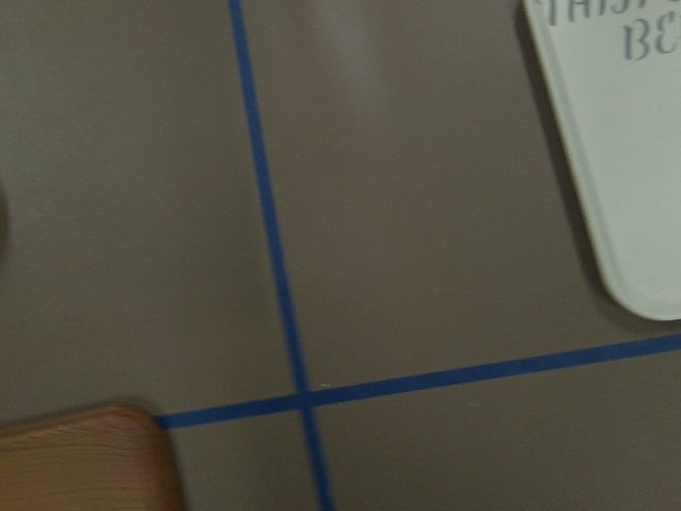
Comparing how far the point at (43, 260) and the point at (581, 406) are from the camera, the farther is the point at (43, 260).
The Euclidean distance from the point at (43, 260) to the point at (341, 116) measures 249 mm.
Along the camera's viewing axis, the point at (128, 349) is 356 mm out.
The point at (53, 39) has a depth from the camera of 399 mm.
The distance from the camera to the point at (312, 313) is 347 mm.
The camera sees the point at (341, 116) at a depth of 367 mm.
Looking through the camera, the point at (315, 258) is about 353 mm away.
